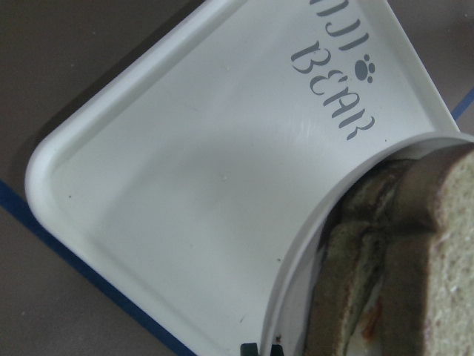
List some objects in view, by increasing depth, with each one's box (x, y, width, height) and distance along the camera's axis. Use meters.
1. sandwich: [304, 144, 170, 212], 0.126 m
2. white plastic tray: [26, 0, 444, 356], 0.222 m

